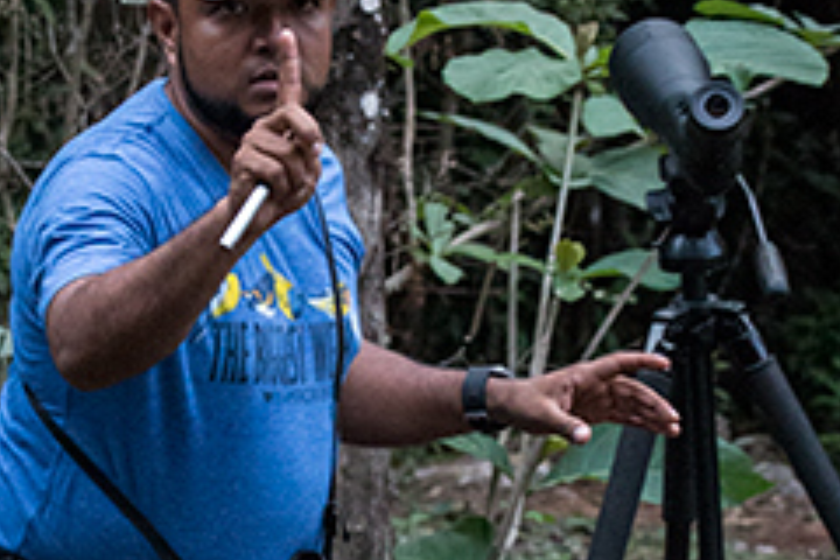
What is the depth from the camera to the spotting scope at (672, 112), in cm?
603.1
